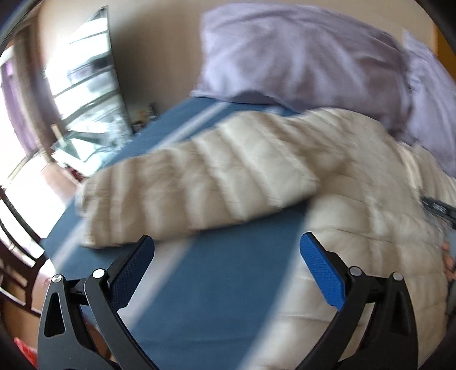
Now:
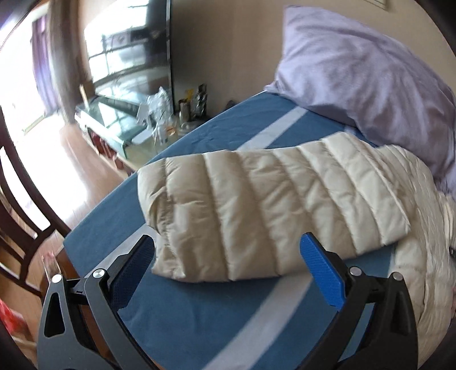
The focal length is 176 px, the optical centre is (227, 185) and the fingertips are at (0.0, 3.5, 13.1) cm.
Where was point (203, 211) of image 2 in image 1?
[106, 201]
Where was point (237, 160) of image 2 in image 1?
[134, 163]
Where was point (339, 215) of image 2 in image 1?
[215, 186]
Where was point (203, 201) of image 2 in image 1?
[107, 195]
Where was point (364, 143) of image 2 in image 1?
[269, 115]
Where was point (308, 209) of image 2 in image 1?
[181, 187]
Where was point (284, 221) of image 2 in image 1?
[159, 199]
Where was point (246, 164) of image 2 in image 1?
[140, 164]
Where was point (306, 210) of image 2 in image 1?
[179, 188]
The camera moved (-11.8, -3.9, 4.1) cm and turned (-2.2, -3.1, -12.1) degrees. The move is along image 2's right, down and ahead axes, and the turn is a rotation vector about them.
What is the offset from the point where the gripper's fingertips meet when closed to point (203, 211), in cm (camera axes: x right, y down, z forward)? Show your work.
Same point in image 1: (106, 201)
Lens distortion: too large to triangulate
Estimated depth ≈ 14.0 cm
Right of the camera = (x - centre x) × depth / focal length = (203 - 227) × 14.0 / 176 = -1.9 cm
Down from the camera = (y - centre y) × depth / focal length = (211 - 185) × 14.0 / 176 = 2.1 cm
From the fingertips = (right, down, depth) - fingertips = (-1.9, 2.1, 14.0) - (0.0, 3.5, 13.1) = (-1.9, -1.4, 0.9) cm
Between the fingers? maybe
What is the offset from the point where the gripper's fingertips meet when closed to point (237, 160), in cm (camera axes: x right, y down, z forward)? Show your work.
Same point in image 1: (134, 163)
Lens distortion: too large to triangulate
Estimated depth ≈ 19.0 cm
Right of the camera = (x - centre x) × depth / focal length = (237 - 227) × 19.0 / 176 = 1.1 cm
Down from the camera = (y - centre y) × depth / focal length = (160 - 185) × 19.0 / 176 = -2.7 cm
From the fingertips = (right, down, depth) - fingertips = (1.1, -2.7, 19.0) - (0.0, 3.5, 13.1) = (1.1, -6.2, 5.9) cm
Between the fingers? no
